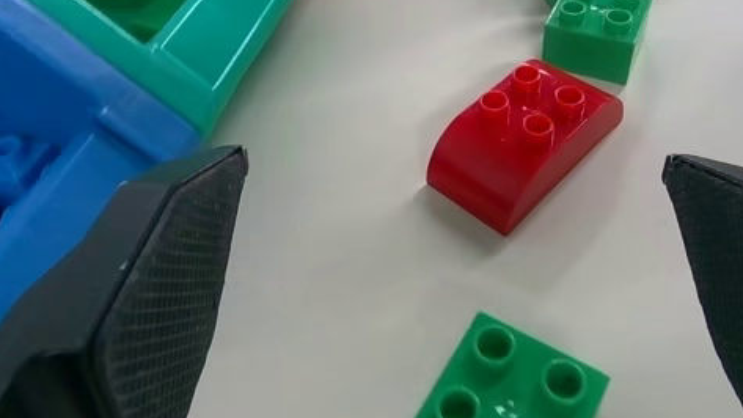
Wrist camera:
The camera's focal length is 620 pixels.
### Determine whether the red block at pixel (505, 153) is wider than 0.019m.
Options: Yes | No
Yes

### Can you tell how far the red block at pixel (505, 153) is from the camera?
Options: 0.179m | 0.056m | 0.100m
0.179m

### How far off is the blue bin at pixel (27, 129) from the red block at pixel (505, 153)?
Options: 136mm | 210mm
136mm

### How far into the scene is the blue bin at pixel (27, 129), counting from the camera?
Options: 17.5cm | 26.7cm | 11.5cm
17.5cm

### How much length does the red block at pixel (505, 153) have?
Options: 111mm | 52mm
52mm

